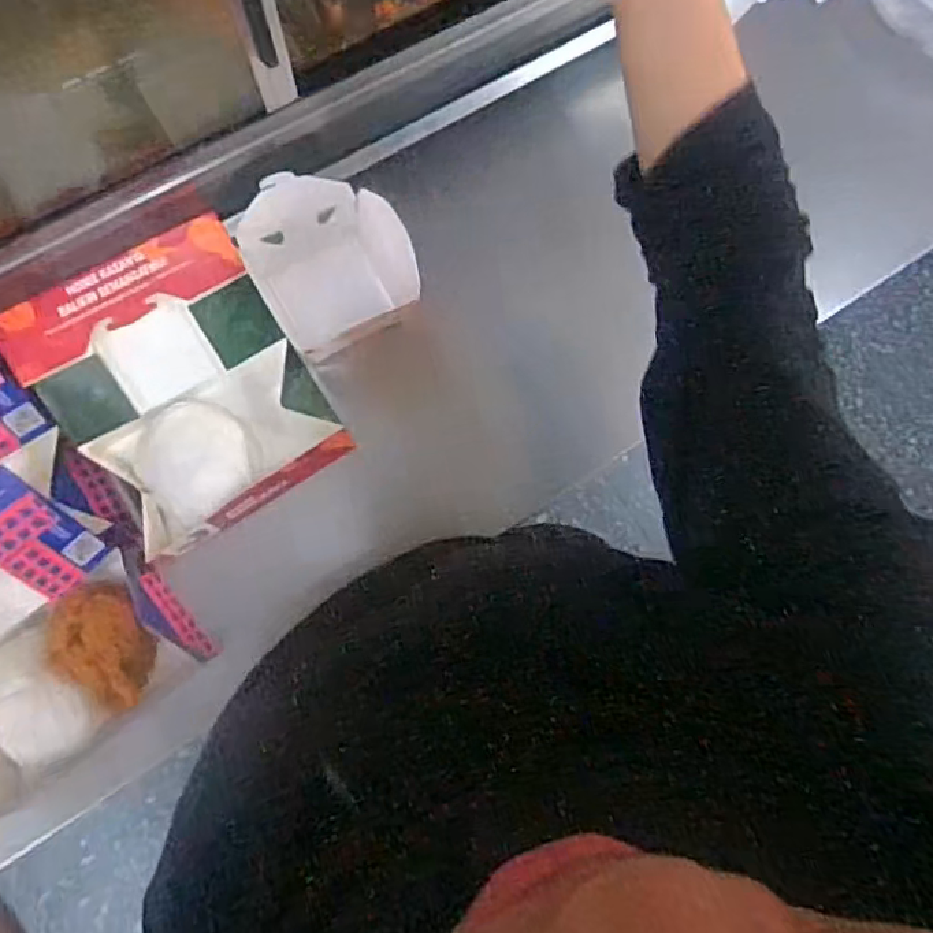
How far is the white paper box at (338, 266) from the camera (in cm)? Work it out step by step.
Edges: (278, 173), (372, 329)
True span ≈ 15.4 cm
Span in pixels = √((372 - 278)² + (329 - 173)²) = 182 px
Focal length ≈ 780 px
Distance = focal length × true span / span in pixels = 780 × 15.4 / 182 = 66.0 cm
